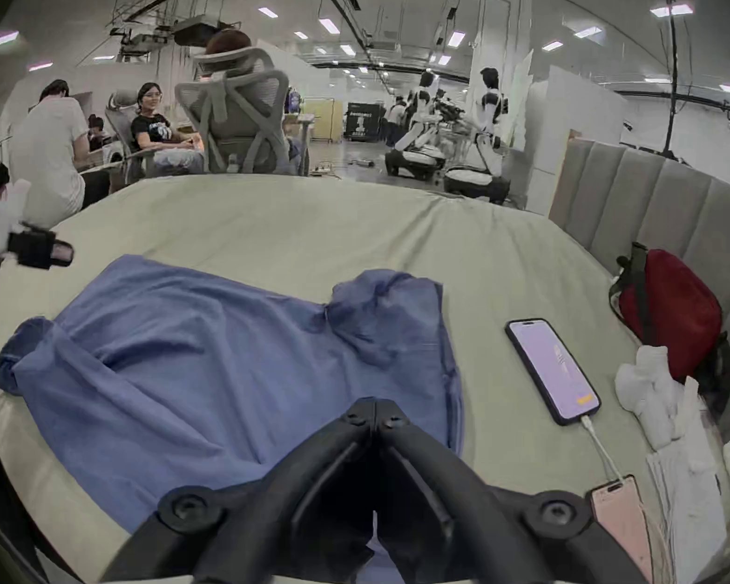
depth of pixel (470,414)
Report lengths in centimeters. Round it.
23 cm
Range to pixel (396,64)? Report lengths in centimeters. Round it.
541 cm
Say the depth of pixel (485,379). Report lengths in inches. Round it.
10 in
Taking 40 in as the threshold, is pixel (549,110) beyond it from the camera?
yep
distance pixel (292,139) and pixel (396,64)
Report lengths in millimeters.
6822 mm
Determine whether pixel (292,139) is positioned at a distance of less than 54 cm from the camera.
nope
